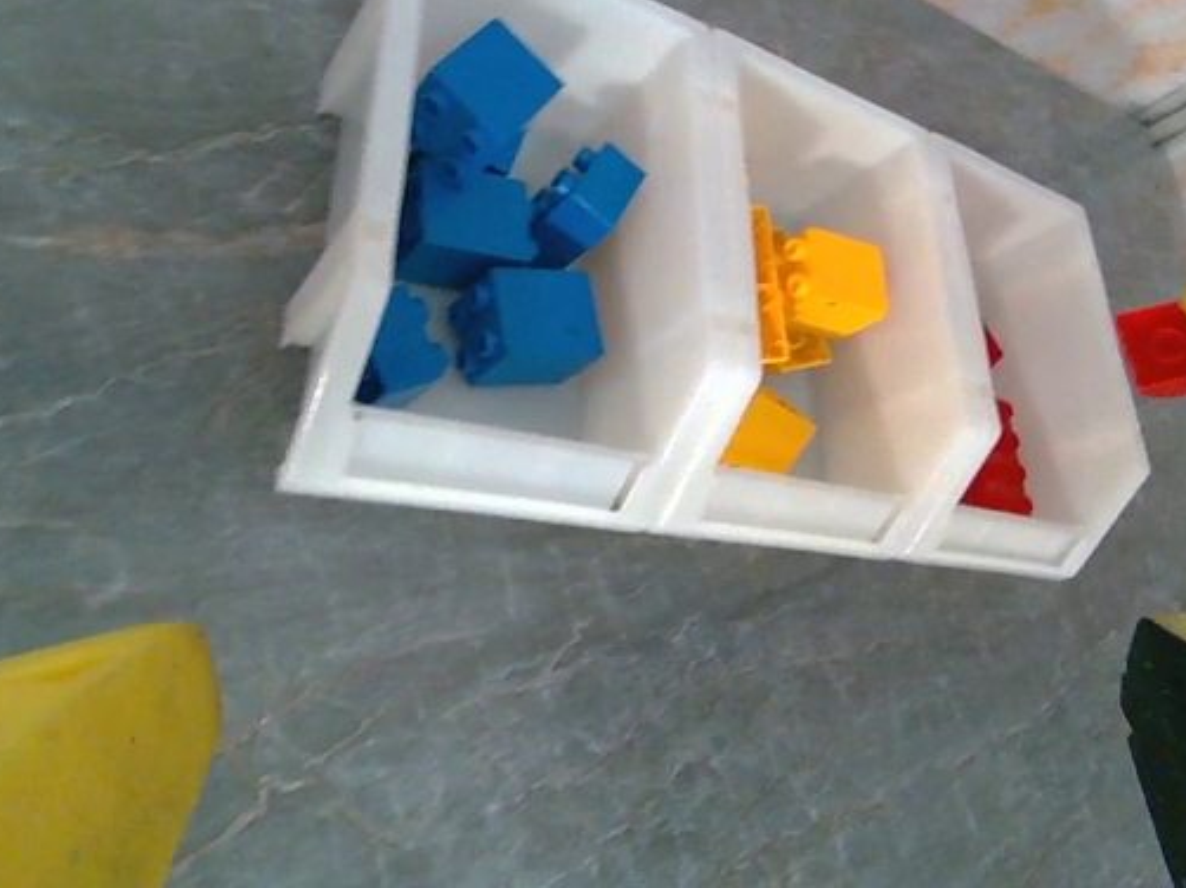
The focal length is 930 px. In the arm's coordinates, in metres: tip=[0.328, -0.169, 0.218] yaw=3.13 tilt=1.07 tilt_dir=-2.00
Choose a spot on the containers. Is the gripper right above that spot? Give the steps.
Containers: pixel (528, 459)
Spot straight below the gripper: (200, 749)
Offset right in the image ≈ 0.067 m
Offset up in the image ≈ 0.080 m
Image right, in the arm's axes = (cos(yaw), sin(yaw)) = (cos(3.13), sin(3.13)) = (-1.000, 0.012)
Image up, in the arm's axes = (-sin(yaw), cos(yaw)) = (-0.012, -1.000)
Move = offset right × image right + offset up × image up = 0.067 × (-1.000, 0.012) + 0.080 × (-0.012, -1.000) = (-0.068, -0.079) m
Goal = tip + move = (0.328, -0.169) + (-0.068, -0.079) = (0.260, -0.248) m
Length of the move = √((-0.068)² + (-0.079)²) = 0.104 m
Lined up (within 0.02 m)? 0.104 ≥ 0.02, so no
